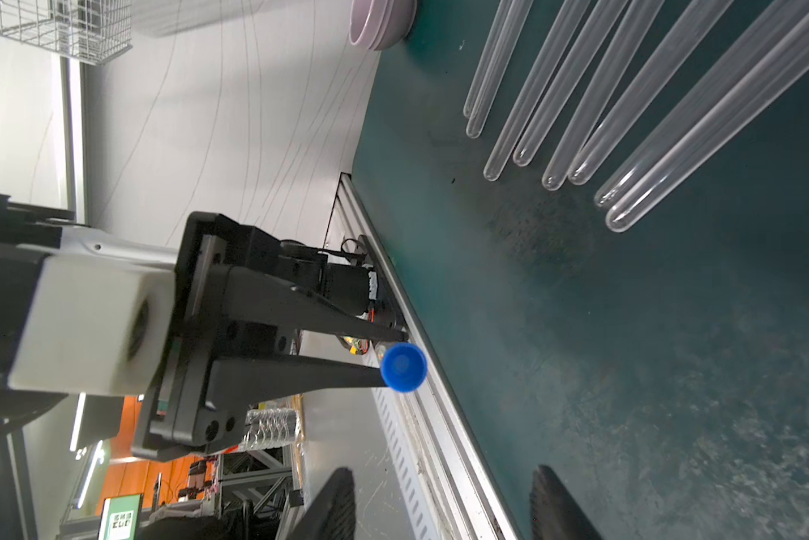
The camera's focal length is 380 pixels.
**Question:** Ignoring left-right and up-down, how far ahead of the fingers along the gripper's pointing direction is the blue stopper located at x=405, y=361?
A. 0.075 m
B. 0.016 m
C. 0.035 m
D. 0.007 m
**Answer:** A

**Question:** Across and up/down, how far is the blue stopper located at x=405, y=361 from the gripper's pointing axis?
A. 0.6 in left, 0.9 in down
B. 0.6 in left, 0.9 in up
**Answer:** A

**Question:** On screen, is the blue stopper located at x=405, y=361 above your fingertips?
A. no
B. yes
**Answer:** B

